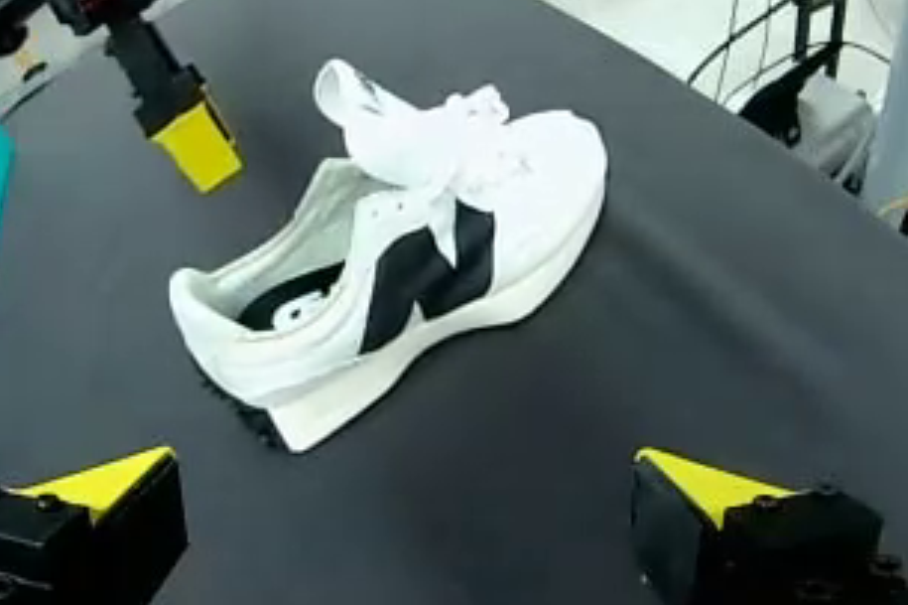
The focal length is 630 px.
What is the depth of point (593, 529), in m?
0.277
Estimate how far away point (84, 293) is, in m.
0.518
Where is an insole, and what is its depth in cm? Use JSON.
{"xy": [290, 299], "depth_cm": 36.6}
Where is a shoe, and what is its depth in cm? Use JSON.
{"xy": [451, 222], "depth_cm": 34.9}
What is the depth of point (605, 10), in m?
2.061
